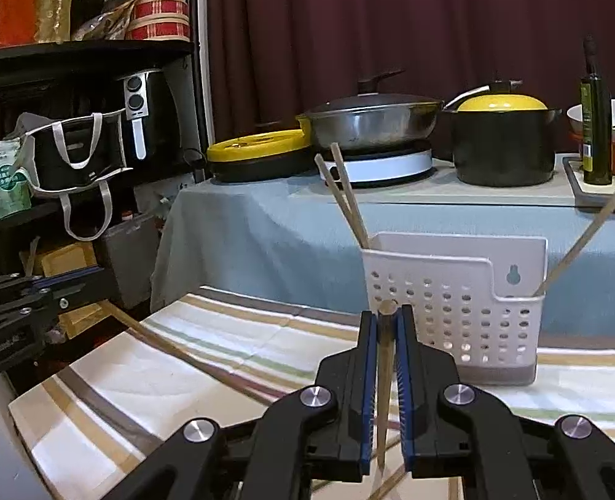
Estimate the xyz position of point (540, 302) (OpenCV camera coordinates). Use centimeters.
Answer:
(21.1, 5.2, 29.5)

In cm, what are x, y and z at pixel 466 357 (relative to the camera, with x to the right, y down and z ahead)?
(15.9, 11.4, 35.2)

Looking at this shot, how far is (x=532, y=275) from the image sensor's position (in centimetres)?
33.1

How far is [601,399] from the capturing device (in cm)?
26.3

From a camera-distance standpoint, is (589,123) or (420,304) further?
(589,123)

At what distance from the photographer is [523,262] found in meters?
0.336

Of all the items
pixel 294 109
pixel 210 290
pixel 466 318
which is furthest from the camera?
pixel 294 109

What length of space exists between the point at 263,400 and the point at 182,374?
0.132 metres

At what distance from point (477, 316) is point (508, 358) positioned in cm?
6.0

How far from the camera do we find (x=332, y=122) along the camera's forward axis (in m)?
0.698

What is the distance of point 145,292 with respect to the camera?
1.009m

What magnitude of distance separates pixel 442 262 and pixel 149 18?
1.135m

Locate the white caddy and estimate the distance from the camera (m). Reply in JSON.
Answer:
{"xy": [454, 306], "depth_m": 0.334}

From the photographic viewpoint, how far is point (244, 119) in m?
1.277

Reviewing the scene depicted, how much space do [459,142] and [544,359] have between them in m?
0.460

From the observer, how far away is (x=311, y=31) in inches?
41.89

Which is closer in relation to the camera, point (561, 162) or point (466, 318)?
point (466, 318)

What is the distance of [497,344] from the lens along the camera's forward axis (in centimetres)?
32.5
